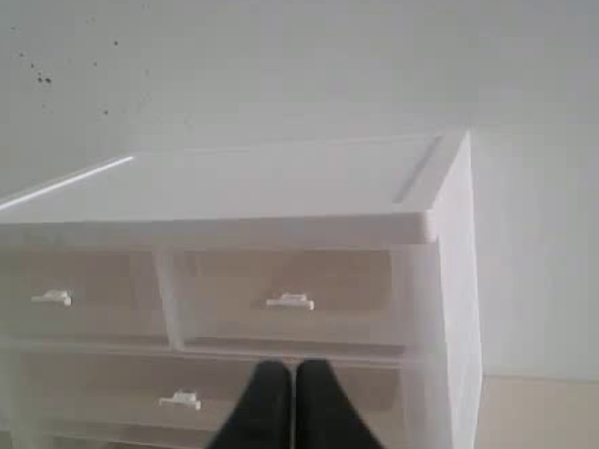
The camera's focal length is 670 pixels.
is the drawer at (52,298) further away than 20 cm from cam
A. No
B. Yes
B
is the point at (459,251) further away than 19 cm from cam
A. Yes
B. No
A
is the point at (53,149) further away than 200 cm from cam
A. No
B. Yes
A
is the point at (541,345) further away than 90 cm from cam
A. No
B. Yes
A
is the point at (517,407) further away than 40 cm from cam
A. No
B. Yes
B
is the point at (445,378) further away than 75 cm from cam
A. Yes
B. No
B
